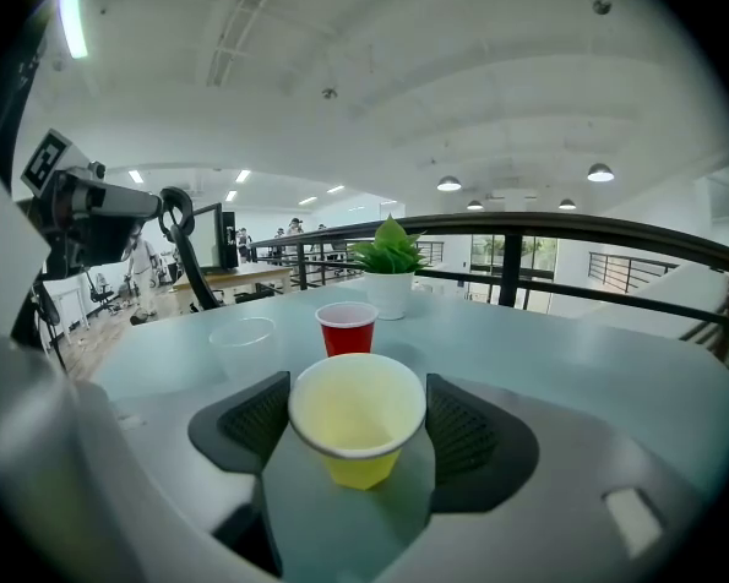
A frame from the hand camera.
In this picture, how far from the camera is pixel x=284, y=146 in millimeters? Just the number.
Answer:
2389
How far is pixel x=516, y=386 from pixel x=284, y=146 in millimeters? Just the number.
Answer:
3640
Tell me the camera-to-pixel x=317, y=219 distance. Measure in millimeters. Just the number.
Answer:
5955
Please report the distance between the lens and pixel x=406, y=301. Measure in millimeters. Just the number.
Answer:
383
